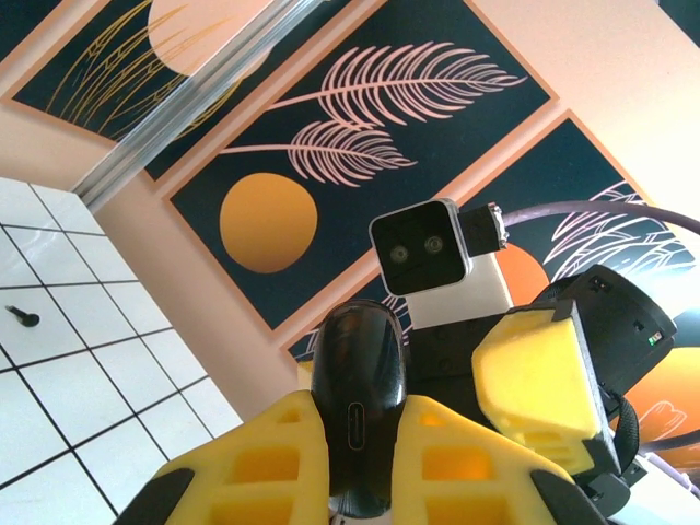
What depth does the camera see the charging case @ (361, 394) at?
8.5 centimetres.
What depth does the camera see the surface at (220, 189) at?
77.7 centimetres.
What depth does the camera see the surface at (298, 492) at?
6.0 centimetres.
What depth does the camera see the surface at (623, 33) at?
70.0 centimetres.
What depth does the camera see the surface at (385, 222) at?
21.5 centimetres.
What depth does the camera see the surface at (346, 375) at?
8.7 centimetres.
